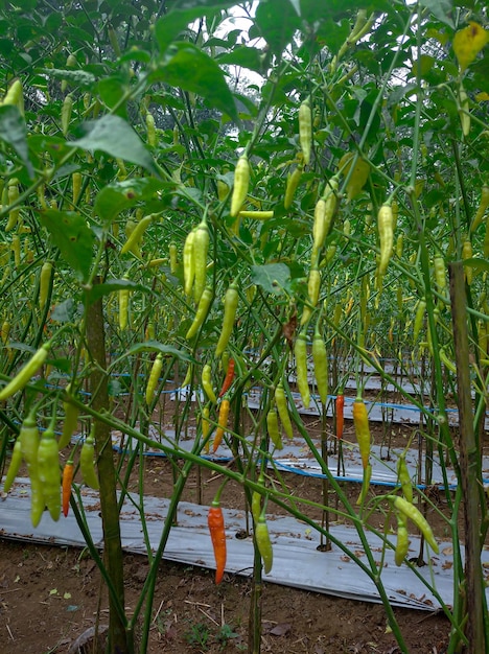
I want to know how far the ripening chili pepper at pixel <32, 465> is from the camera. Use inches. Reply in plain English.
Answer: Estimated at 16.3 inches.
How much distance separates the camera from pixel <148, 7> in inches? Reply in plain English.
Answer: Close to 28.3 inches.
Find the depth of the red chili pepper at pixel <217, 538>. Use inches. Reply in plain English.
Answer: Roughly 22.8 inches from the viewpoint.
